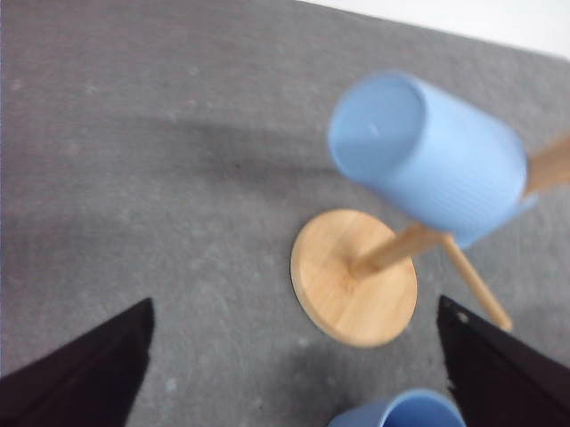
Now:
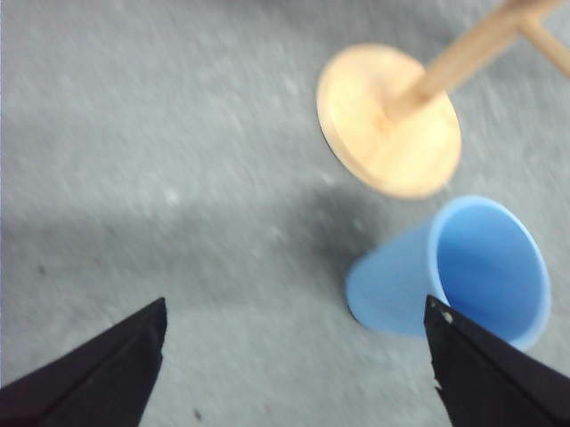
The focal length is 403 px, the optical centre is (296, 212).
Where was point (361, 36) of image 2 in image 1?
[327, 200]
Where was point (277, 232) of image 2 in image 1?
[260, 402]
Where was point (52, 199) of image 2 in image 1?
hidden
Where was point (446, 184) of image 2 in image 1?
[406, 326]
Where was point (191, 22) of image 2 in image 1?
[185, 219]
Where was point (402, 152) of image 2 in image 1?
[365, 307]
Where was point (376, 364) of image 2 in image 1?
out of view
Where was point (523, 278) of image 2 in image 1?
out of view
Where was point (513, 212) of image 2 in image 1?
hidden
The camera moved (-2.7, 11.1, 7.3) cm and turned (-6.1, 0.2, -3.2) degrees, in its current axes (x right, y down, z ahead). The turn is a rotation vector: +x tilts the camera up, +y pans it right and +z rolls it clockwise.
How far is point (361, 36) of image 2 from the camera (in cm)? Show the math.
Match in image 1: (327, 200)
Lens distortion: small
Corrected for the turn = (327, 200) rotated by (6.1, -0.2, 3.2) degrees = (328, 159)
Parallax in y = 159 − 36 = 123 px
Pixels from centre = 159 − 212 = -53 px
Depth = (focal length × move down − pixels from centre × move ahead) / parallax = (403 × 11.1 − (-53) × 7.3) / 123 = (4473.3 − (-386.9)) / 123 = 4860.2 / 123 = 39.5 cm
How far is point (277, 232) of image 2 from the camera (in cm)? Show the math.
Match in image 1: (260, 402)
Lens distortion: small
Corrected for the turn = (260, 402) rotated by (6.1, -0.2, 3.2) degrees = (251, 350)
Parallax in y = 350 − 232 = 118 px
Pixels from centre = 350 − 212 = 138 px
Depth = (focal length × move down − pixels from centre × move ahead) / parallax = (403 × 11.1 − 138 × 7.3) / 118 = (4473.3 − 1007.4) / 118 = 3465.9 / 118 = 29.4 cm
